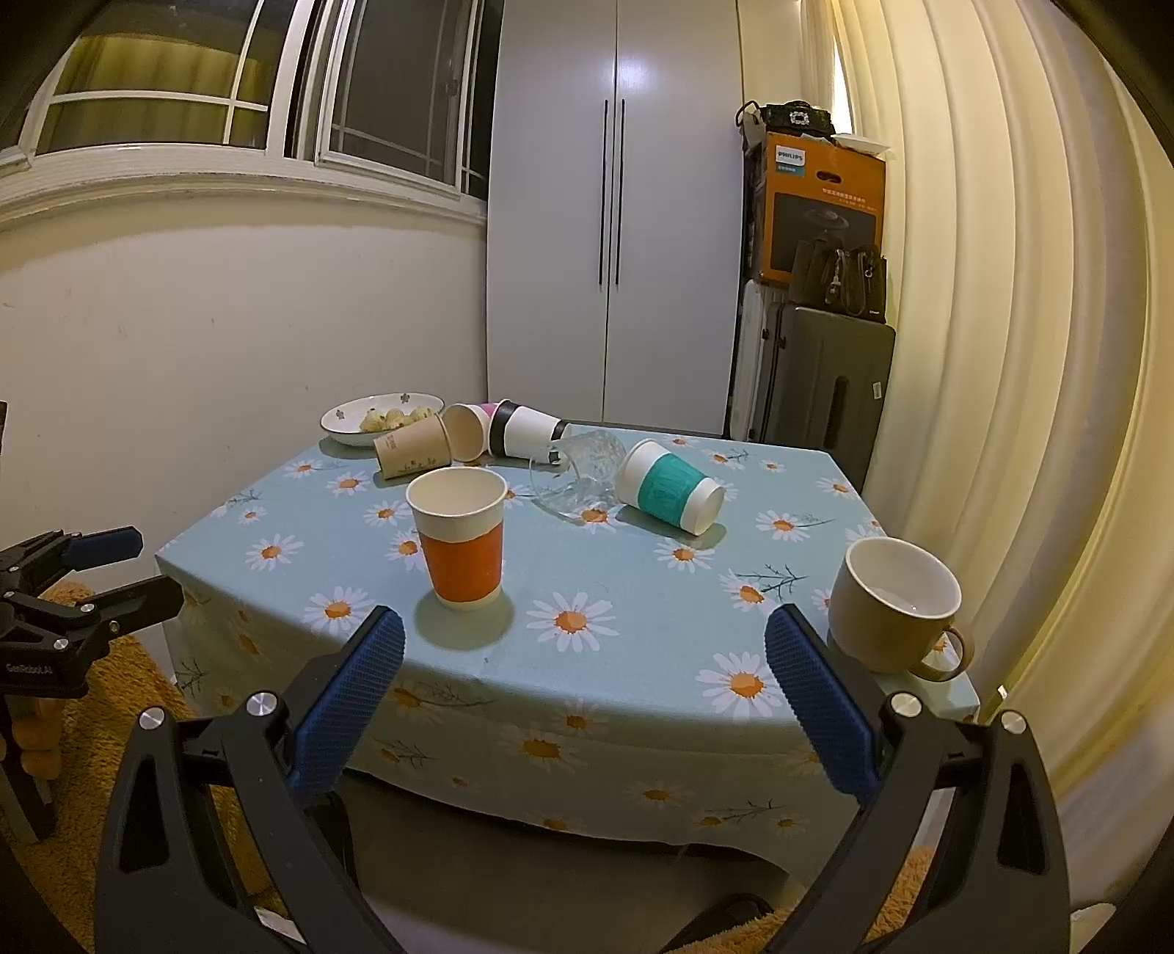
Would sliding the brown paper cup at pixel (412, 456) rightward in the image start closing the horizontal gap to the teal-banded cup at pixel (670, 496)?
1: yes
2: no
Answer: 1
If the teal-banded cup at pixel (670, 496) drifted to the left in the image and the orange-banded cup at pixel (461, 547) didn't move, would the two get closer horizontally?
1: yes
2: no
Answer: 1
